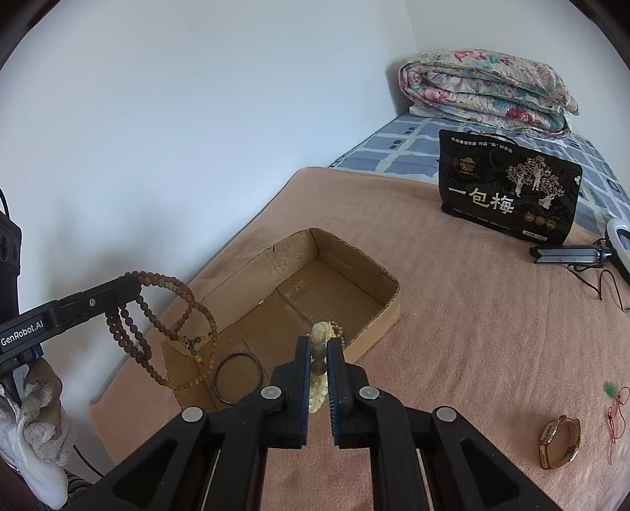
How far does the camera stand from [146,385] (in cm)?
29.8

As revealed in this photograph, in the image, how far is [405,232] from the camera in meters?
0.39

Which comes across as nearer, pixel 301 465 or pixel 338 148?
pixel 301 465

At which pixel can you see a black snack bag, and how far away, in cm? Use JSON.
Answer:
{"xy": [509, 189], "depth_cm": 28.6}

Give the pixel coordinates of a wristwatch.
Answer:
[558,441]

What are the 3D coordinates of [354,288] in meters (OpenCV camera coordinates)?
(0.052, 0.043, 0.328)

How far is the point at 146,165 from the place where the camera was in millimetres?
330

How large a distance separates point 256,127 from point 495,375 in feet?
1.92

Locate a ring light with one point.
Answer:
[624, 255]

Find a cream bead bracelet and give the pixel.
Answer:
(318, 361)

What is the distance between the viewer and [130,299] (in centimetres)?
14.2

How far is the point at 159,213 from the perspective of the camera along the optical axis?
376mm

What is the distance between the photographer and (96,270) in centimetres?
30.0

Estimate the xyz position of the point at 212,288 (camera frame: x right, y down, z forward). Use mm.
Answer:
(-177, 54, 409)

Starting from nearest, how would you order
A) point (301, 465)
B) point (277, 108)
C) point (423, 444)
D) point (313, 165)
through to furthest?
point (423, 444)
point (301, 465)
point (277, 108)
point (313, 165)

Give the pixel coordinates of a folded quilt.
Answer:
(484, 91)

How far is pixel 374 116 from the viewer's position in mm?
814

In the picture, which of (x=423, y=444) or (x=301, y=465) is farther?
(x=301, y=465)

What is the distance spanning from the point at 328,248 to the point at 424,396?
0.741 ft

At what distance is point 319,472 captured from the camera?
0.591 feet

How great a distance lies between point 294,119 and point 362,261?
1.441 ft

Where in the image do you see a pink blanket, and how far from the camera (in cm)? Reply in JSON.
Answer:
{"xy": [456, 320], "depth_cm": 26.1}

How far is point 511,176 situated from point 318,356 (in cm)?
36.9
